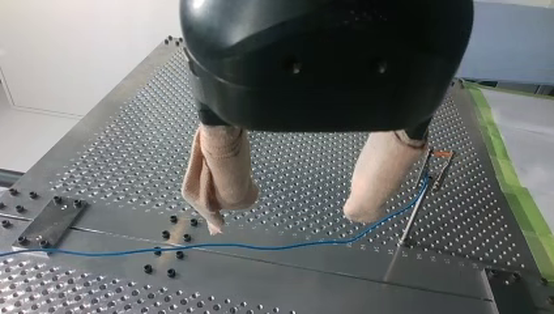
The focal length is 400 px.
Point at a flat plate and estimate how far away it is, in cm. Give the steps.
Position in the image: (48, 221)
Endpoints: (32, 247), (74, 199)
Size in pixels = sqrt((74 - 32)^2 + (247 - 199)^2) = 64 px
Real size ≈ 9.1 cm
Distance = focal length * real size / size in pixels = 400 * 9.1 / 64 = 56.9 cm
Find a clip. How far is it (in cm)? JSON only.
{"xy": [446, 165], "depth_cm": 49.9}
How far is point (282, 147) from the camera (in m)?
0.750
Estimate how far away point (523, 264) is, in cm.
57.5
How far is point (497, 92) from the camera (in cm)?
103.7
